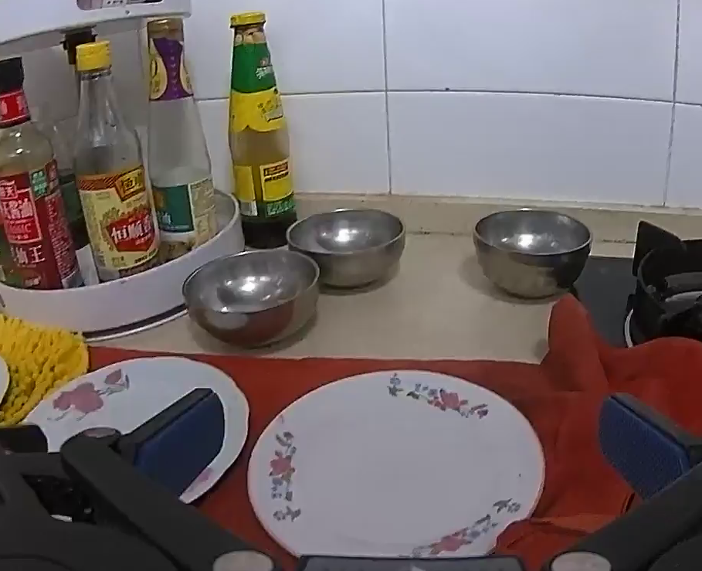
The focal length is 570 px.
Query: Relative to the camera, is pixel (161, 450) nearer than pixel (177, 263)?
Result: yes
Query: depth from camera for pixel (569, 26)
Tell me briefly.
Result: About 535 mm.
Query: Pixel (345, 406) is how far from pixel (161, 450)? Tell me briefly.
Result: About 285 mm, straight-line.
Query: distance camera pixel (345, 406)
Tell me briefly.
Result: Its depth is about 383 mm.
